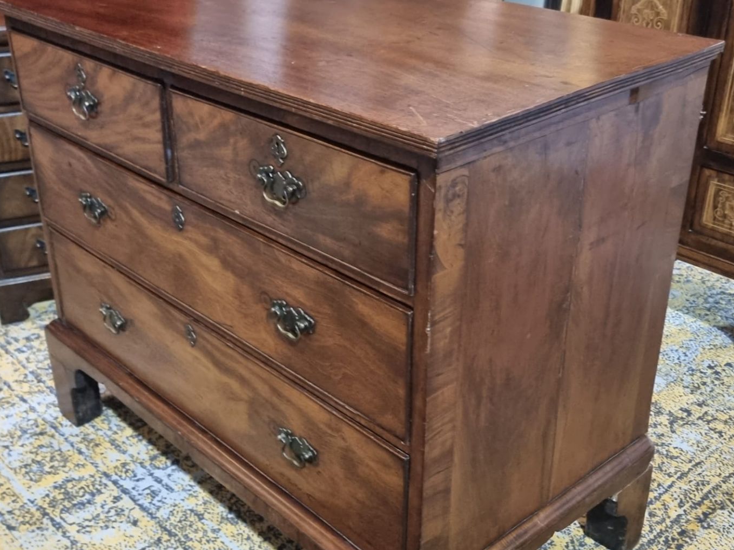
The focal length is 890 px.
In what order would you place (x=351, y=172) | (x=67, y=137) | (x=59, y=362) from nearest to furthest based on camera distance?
(x=351, y=172)
(x=67, y=137)
(x=59, y=362)

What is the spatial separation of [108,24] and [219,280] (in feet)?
1.44

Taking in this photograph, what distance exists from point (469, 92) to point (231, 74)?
0.99 ft

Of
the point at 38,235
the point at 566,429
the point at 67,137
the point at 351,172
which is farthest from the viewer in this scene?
the point at 38,235

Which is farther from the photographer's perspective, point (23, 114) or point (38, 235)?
point (38, 235)

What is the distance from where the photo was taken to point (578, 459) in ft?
4.56

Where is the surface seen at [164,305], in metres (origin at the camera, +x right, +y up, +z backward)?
(-0.34, -0.05, -1.49)

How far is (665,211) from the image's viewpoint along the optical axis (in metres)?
1.30

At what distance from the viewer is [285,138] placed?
3.60ft

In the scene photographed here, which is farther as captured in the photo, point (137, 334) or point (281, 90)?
point (137, 334)

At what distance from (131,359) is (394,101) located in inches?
34.4

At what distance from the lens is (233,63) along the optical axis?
1165 mm

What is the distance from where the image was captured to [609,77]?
1079 millimetres

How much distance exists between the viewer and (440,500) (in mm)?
1148

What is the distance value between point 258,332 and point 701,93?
71 cm

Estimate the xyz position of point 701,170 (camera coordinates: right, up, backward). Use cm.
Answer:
(80, 25, -217)

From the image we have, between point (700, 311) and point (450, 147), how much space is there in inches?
66.7

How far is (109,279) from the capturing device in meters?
1.62

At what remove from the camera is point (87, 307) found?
174 centimetres

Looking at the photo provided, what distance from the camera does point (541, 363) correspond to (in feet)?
4.00

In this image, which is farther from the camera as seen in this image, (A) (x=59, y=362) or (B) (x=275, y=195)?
(A) (x=59, y=362)

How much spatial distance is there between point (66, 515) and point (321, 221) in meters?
0.92

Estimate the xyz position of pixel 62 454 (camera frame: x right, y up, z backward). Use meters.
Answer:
(-0.63, -0.37, -1.83)
